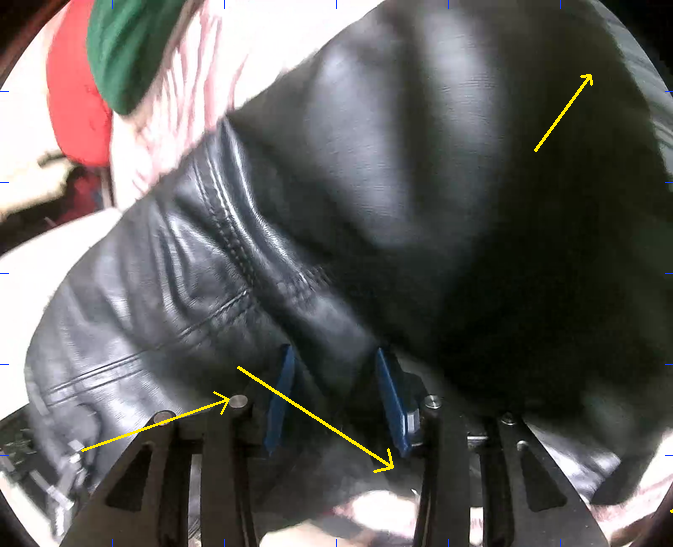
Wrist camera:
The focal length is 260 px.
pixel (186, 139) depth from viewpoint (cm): 27
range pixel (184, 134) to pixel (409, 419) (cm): 40
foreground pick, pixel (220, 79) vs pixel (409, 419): pixel (409, 419)
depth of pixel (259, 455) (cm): 6
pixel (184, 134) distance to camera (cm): 27
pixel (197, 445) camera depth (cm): 6
